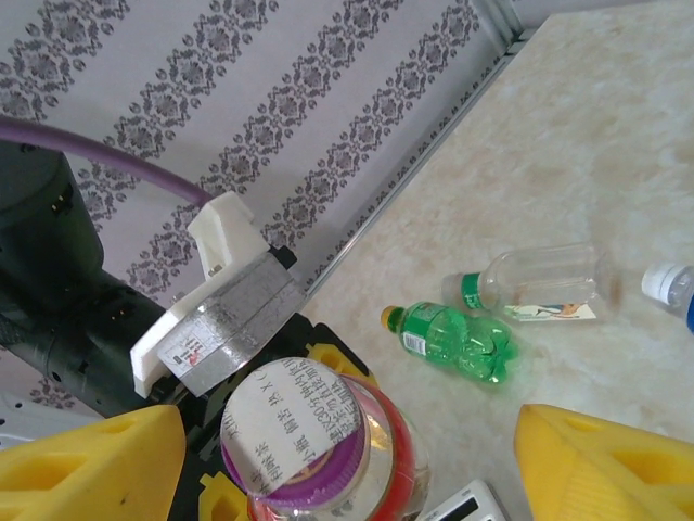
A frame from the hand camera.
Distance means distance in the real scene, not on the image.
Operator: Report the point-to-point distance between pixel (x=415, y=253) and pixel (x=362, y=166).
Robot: Approximately 243mm.
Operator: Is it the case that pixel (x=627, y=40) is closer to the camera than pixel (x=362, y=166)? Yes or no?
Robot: Yes.
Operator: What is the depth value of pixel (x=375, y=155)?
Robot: That's 763mm.
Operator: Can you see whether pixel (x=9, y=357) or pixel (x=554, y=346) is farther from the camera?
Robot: Pixel (x=9, y=357).
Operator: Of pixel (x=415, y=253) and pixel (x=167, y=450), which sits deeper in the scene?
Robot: That's pixel (x=415, y=253).
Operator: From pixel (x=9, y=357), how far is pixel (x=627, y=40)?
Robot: It comes to 915mm.
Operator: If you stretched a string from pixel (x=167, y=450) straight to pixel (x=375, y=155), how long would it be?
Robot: Roughly 721mm.
